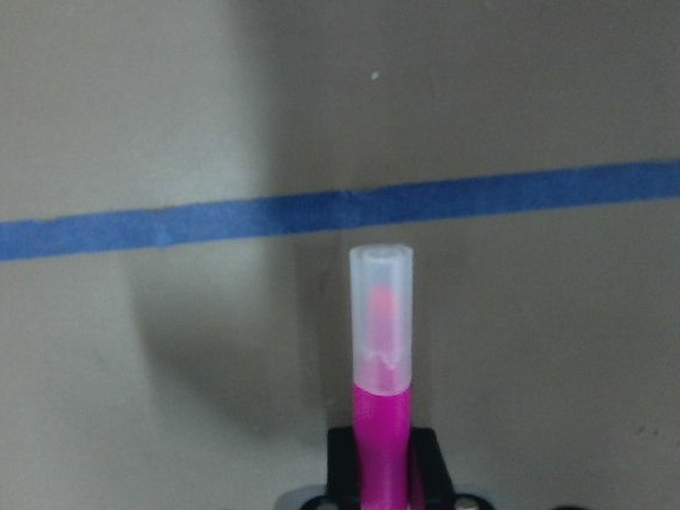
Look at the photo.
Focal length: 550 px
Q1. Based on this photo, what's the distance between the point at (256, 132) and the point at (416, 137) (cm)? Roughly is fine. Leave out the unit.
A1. 4

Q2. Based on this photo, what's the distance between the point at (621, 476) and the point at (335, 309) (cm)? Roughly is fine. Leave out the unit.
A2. 10

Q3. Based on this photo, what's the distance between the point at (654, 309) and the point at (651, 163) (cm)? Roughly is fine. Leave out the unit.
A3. 4

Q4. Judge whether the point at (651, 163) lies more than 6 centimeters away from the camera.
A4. Yes.

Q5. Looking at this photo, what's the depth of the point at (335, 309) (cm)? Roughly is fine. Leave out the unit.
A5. 15

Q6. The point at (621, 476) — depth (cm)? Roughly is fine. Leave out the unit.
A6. 16

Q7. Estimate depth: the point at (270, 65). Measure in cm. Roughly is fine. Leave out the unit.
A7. 13

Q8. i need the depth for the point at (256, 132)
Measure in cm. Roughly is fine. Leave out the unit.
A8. 13

